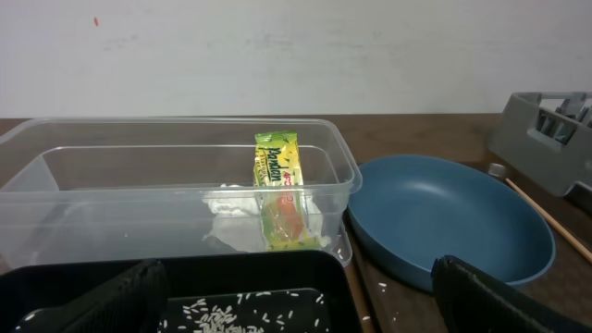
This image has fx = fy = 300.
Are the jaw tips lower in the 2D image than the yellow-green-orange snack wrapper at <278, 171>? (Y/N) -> Y.
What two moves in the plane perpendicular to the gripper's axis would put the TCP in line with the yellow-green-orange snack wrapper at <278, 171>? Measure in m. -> Left 0.020m, then down 0.071m.
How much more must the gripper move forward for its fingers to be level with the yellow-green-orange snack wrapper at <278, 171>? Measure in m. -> Roughly 0.209m.
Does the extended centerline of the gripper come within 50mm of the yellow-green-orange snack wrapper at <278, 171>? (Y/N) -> N.
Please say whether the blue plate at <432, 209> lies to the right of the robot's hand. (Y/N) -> Y.
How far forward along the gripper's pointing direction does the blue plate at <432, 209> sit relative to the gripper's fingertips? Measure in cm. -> Roughly 24.2cm.
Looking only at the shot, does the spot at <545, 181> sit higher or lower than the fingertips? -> Higher.
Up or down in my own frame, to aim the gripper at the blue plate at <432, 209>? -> Down.
